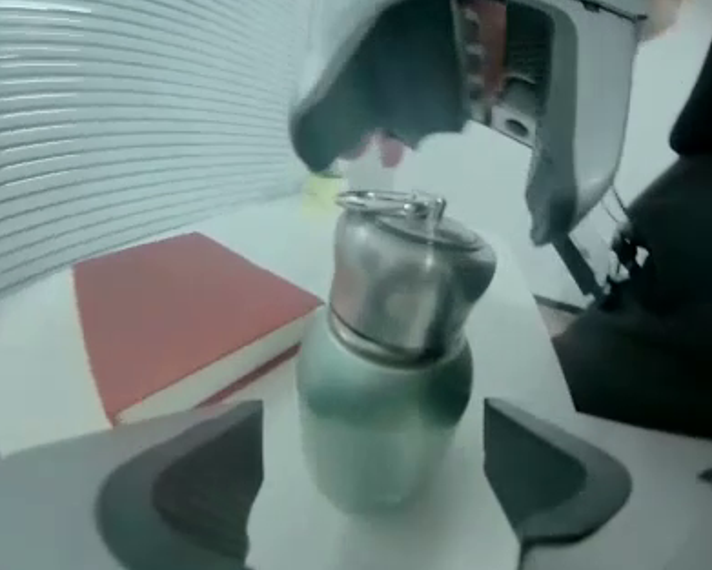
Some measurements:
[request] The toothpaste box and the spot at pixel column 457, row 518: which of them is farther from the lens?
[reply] not visible
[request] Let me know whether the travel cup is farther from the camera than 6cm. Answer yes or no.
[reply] yes
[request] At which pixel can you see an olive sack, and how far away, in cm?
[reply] not in the image
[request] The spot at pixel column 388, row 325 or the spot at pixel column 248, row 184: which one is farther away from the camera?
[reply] the spot at pixel column 248, row 184
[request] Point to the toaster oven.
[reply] no toaster oven visible
